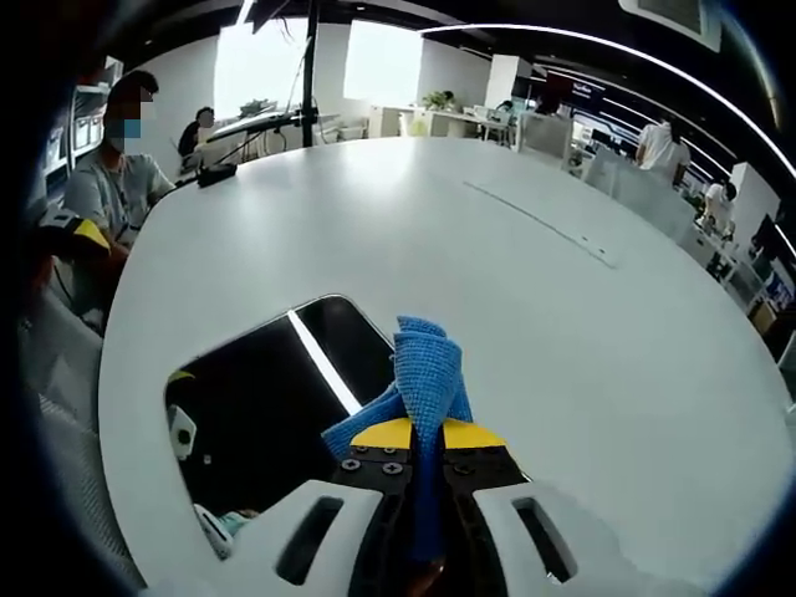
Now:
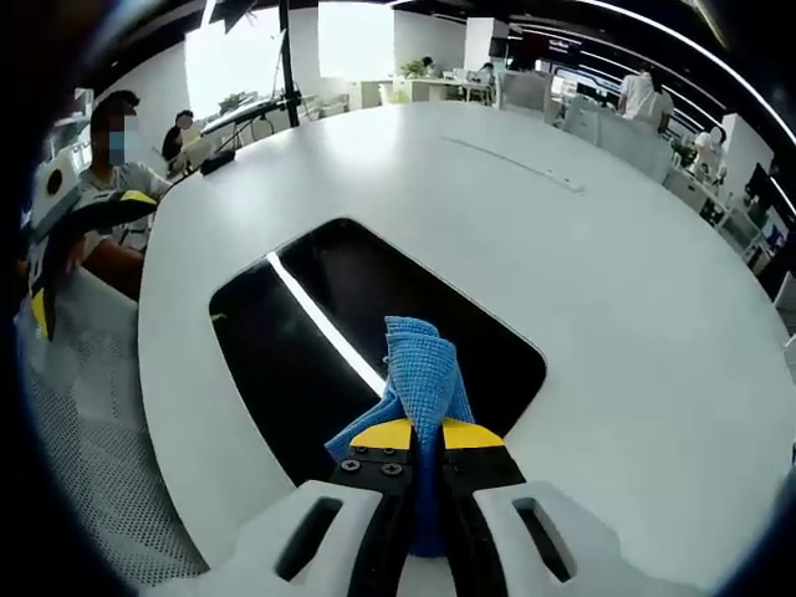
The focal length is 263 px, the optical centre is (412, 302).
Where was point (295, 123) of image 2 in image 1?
[308, 143]
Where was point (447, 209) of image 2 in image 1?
[474, 290]
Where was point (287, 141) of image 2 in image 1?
[296, 162]
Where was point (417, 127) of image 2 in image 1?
[438, 166]
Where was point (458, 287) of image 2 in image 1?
hidden
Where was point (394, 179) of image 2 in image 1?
[410, 235]
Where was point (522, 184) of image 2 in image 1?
[557, 255]
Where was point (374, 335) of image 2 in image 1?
hidden
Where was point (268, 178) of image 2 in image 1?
[262, 207]
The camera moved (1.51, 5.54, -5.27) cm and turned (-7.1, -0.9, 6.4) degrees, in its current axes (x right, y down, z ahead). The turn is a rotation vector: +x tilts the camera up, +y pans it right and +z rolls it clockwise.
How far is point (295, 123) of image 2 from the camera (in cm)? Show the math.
Same point in image 1: (308, 143)
Lens distortion: too large to triangulate
Estimated depth: about 75.2 cm
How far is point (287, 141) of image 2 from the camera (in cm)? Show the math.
Same point in image 1: (296, 162)
Lens distortion: too large to triangulate
Estimated depth: about 49.3 cm
